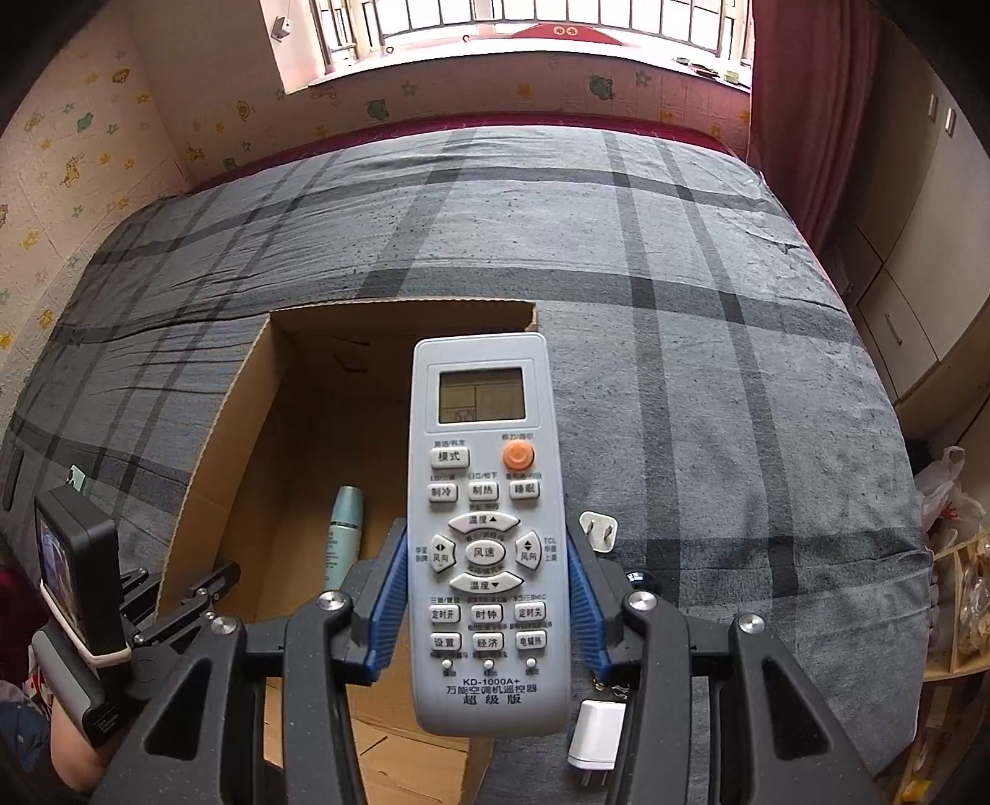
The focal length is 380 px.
The cardboard box at (314, 412) stays where it is. Does the white remote control need to be moved left or right to reach it? -> left
The white charger plug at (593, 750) stays put while the white remote control is moved to it. Is that move closer to the camera or farther from the camera? -> farther
In the camera view, which way is the cardboard box at (314, 412) from the grey plaid cover at (727, 417): left or right? -> left
